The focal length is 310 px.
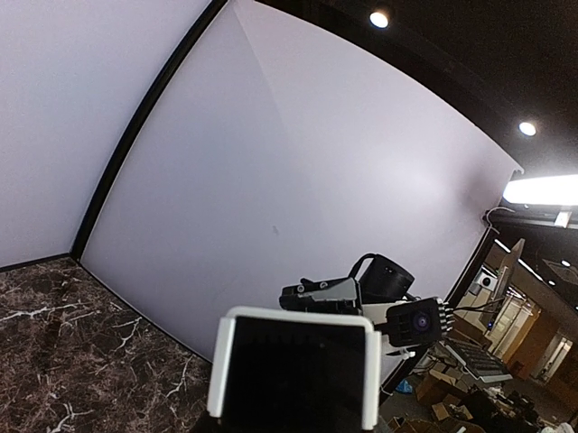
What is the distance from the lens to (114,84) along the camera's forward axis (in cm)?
64.2

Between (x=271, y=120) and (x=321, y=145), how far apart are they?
0.147m

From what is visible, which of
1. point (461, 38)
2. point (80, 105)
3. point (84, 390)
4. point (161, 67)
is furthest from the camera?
point (461, 38)

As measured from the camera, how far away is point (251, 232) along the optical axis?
795 mm

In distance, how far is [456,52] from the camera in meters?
1.948

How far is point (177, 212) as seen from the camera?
2.664 feet

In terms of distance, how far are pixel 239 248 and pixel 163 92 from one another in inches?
19.78

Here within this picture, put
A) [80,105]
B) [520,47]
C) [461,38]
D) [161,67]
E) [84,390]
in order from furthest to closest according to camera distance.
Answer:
1. [461,38]
2. [520,47]
3. [161,67]
4. [80,105]
5. [84,390]

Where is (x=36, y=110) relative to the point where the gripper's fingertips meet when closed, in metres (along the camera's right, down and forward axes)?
(-0.496, -0.270, 0.369)

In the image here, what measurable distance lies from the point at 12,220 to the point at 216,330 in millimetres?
611

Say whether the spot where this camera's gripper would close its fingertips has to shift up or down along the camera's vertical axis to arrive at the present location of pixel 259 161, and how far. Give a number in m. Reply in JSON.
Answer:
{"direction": "up", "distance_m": 0.200}

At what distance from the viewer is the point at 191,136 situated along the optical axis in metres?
0.801

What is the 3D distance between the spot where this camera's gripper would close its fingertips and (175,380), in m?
0.652

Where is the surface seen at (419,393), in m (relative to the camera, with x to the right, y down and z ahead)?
(1.580, 2.017, 2.914)

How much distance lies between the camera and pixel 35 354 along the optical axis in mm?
411

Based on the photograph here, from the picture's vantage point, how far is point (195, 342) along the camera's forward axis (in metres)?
0.823

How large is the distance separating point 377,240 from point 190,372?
57.1 centimetres

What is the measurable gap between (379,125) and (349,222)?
0.864ft

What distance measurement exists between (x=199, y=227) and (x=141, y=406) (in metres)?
0.474

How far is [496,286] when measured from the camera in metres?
0.662

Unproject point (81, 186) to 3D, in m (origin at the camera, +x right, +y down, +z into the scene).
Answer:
(-0.556, -0.088, 0.737)

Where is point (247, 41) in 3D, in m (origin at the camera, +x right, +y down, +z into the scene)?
(-0.097, -0.498, 0.772)

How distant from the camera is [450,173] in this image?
735 mm

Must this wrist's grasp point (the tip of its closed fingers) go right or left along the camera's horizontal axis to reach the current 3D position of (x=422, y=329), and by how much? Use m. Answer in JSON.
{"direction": "right", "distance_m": 0.112}

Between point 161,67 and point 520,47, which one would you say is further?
point 520,47

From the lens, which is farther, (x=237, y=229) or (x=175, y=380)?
(x=237, y=229)

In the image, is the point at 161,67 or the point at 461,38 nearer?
the point at 161,67
